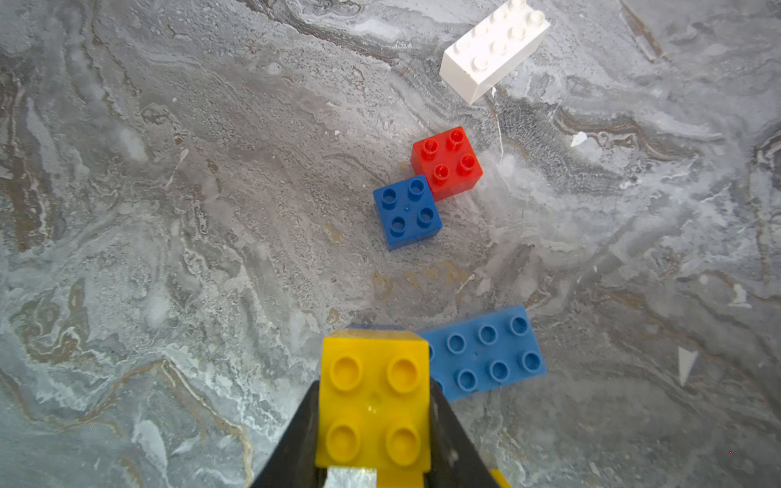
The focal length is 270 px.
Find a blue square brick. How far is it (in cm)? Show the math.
Location: (408, 211)
Opposite edges: (397, 182), (417, 241)
Size in the image = sqrt((417 - 397)^2 + (241 - 182)^2) = 62 px
True size ≈ 3.4 cm
Depth = focal length * true size / size in the image = 270 * 3.4 / 62 = 14.8 cm
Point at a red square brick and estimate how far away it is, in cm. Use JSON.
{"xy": [448, 162], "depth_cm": 16.1}
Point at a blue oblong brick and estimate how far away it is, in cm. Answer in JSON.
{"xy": [486, 355], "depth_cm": 13.9}
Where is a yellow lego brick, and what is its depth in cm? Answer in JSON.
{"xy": [374, 380], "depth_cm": 7.8}
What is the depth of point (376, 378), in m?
0.078
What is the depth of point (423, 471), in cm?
7.4
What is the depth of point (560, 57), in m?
0.192
